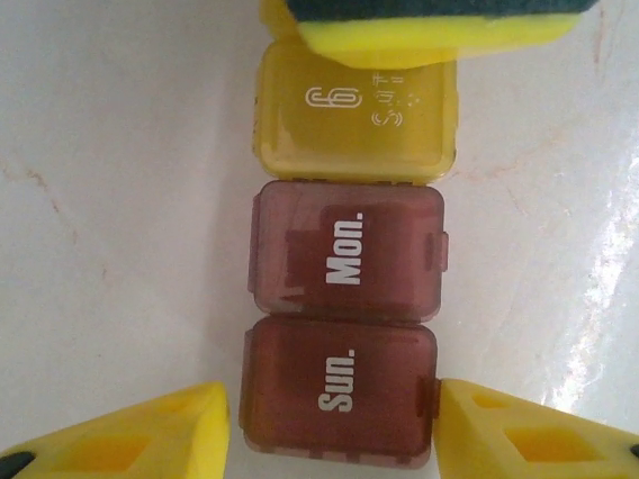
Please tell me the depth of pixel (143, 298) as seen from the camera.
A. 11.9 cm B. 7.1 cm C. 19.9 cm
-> A.
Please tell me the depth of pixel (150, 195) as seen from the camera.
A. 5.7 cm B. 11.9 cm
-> B.
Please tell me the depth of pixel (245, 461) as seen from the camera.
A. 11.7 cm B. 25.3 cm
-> A.
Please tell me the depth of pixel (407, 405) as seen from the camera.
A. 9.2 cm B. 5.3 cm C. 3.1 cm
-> A.
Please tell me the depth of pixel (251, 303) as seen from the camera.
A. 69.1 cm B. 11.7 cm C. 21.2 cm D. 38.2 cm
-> B.
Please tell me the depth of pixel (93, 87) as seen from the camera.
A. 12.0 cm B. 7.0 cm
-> A.
